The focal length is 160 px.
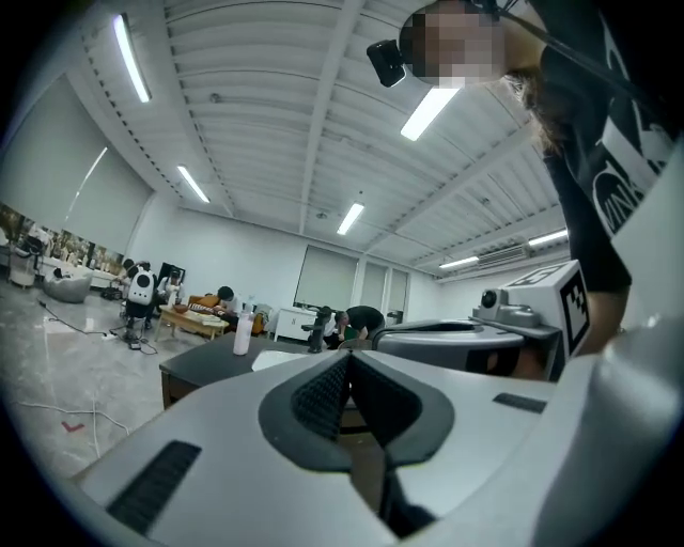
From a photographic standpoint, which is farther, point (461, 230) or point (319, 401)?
point (461, 230)

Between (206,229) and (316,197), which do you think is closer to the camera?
(316,197)

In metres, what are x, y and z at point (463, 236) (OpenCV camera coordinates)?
(2.658, -0.832, 3.111)

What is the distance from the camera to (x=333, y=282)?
441.0 centimetres

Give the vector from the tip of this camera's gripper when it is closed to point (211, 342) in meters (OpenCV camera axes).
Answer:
(-0.455, 0.177, 0.316)

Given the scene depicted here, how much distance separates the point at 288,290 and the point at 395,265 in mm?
3283

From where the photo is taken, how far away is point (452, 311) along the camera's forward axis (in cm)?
445.2

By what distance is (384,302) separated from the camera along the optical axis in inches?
185.21

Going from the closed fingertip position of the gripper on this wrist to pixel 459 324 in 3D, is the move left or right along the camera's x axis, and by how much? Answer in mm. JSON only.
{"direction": "right", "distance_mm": 101}

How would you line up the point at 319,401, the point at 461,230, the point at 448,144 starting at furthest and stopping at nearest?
1. the point at 461,230
2. the point at 448,144
3. the point at 319,401

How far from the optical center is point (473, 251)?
3.417 metres

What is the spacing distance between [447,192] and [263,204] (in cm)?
358.0

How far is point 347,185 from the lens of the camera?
243.8 centimetres

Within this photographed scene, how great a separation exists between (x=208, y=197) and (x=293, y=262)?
2.652 m

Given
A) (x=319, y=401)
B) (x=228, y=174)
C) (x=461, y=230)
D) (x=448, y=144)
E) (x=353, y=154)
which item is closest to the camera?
(x=319, y=401)

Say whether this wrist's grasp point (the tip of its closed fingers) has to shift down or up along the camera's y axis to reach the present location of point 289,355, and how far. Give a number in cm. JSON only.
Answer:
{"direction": "down", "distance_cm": 26.2}

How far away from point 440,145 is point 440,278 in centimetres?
443.2

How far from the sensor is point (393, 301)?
188.26 inches

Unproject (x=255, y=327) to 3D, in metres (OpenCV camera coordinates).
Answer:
(-1.862, 1.133, 3.054)

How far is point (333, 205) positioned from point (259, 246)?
225.3 centimetres

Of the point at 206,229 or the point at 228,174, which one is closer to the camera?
the point at 228,174

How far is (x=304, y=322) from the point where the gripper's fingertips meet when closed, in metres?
3.644

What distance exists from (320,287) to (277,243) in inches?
64.77

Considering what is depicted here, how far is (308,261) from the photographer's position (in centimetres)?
425.7

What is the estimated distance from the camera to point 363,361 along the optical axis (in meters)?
0.090

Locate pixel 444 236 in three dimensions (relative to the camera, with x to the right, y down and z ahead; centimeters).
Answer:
(225.1, -84.1, 328.9)

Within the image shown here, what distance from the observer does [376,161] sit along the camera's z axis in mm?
1895
